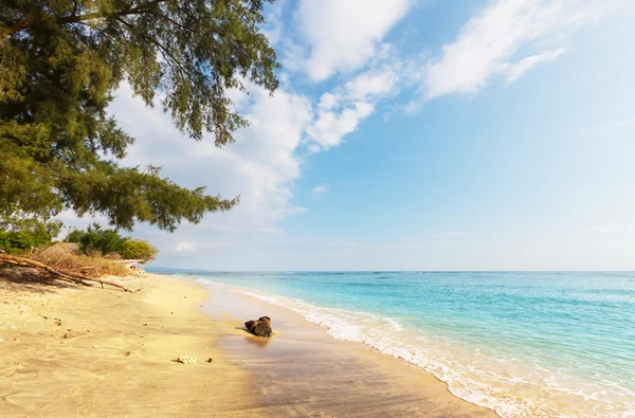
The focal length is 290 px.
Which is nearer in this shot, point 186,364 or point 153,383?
point 153,383

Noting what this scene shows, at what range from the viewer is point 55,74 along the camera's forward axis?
8461mm

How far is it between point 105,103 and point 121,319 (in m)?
7.31

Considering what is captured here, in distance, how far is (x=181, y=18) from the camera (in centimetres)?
867

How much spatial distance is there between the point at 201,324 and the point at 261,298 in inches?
476

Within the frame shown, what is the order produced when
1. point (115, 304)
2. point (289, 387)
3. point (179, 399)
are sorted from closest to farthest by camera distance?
point (179, 399) < point (289, 387) < point (115, 304)

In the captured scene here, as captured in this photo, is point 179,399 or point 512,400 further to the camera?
point 512,400

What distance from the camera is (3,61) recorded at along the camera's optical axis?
680 cm

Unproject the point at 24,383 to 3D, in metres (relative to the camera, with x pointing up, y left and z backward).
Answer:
(-2.30, 3.86, -3.87)

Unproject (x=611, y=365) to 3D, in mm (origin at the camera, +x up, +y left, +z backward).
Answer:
(-4101, -7690, -7688)

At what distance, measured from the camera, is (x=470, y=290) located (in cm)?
3806

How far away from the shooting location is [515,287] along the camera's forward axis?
46.1m

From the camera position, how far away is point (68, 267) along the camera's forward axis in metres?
13.7

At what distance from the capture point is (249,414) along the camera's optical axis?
3.73 m

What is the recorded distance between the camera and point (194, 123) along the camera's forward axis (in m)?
9.46

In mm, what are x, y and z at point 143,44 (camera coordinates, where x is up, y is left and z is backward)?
(4841, 5138, -8664)

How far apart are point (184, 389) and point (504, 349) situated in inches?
358

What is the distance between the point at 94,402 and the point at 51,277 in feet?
38.1

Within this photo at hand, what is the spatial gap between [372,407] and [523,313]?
1796 cm

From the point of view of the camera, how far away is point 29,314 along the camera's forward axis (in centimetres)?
728

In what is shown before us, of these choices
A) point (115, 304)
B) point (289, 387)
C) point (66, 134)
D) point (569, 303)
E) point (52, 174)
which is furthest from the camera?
point (569, 303)

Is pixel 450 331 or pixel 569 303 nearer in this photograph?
pixel 450 331

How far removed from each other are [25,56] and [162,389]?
8.99 meters
